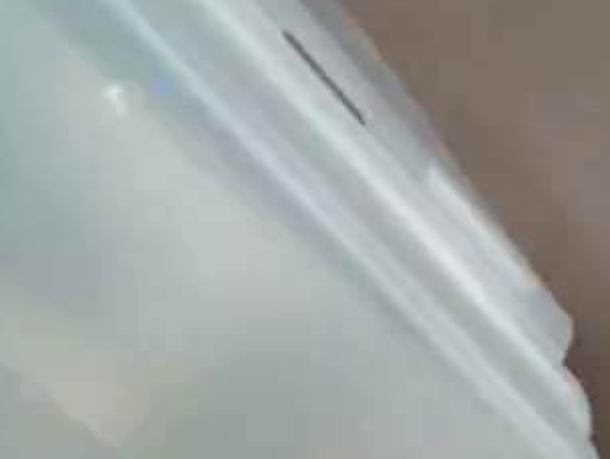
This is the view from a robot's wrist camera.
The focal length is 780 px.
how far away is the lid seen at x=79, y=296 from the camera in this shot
About 26.9 centimeters

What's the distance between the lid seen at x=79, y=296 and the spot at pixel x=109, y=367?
About 2.7 centimeters

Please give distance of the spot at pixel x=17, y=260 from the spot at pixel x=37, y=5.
About 8.0 centimeters

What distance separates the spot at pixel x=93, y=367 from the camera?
About 27.4 centimeters

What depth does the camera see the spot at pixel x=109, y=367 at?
About 27.4 centimeters

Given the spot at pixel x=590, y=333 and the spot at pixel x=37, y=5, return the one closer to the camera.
The spot at pixel x=37, y=5

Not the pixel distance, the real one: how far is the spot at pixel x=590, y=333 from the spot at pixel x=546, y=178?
About 6.5 centimeters

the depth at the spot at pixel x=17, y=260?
About 26.4 centimeters

